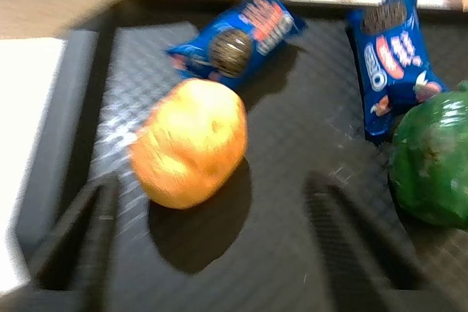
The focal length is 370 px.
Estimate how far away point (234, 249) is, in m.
0.243
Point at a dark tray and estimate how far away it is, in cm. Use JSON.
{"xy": [214, 302], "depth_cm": 22.9}
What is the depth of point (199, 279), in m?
0.236
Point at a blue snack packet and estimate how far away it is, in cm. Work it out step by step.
Location: (249, 30)
Edge pixels: (189, 77), (285, 7)
Size in the image = sqrt((285 - 189)^2 + (77 - 7)^2) = 119 px
Physical size: about 9.0 cm
Distance = focal length * physical size / size in the image = 370 * 9.0 / 119 = 28.0 cm
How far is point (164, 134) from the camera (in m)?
0.212
